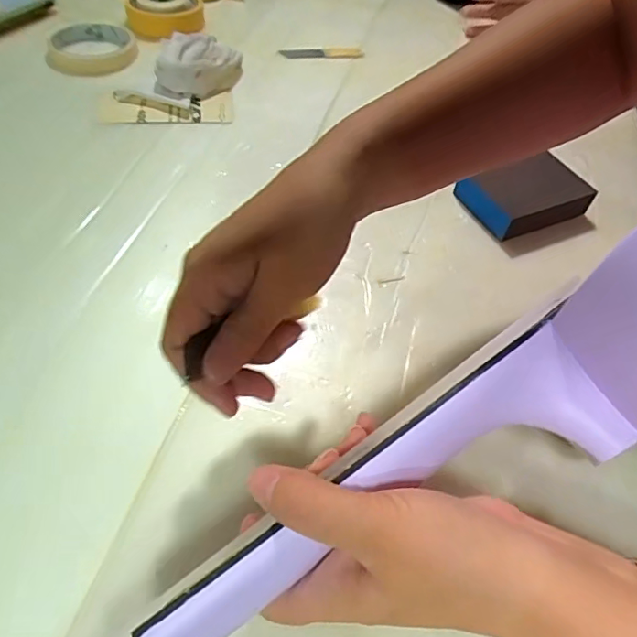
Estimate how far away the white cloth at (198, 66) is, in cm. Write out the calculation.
Endpoints: (154, 68), (242, 68)
True size: about 9.2 cm
Size in pixels = 242 - 154 = 88 px
Focal length: about 530 px
Depth = focal length * true size / size in pixels = 530 * 9.2 / 88 = 55.4 cm
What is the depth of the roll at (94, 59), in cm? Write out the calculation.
Endpoints: (47, 49), (138, 49)
True size: about 9.8 cm
Size in pixels = 138 - 47 = 91 px
Depth = focal length * true size / size in pixels = 530 * 9.8 / 91 = 57.1 cm
